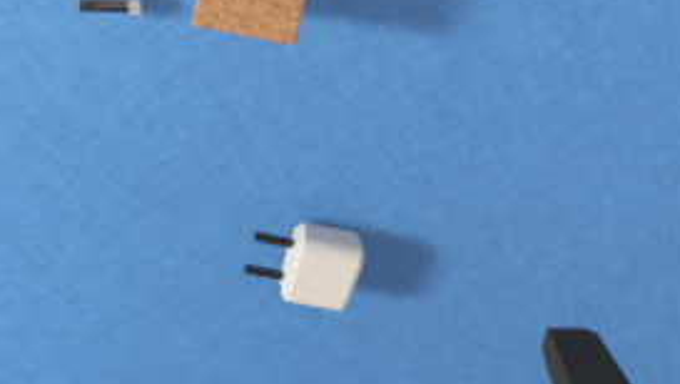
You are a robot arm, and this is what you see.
**From fingertips to the bolt, what's the distance? (in inches) Round it.**
About 8 inches

**Robot, is point (275, 337) under 7 inches from your finger tips? Reply YES or NO.**
NO

**Before grasping the plug, does the gripper need to go left? Reply YES or NO.**
NO

**how far forward must the claw go to be level with the plug
(in inches) Round it.**
About 7 inches

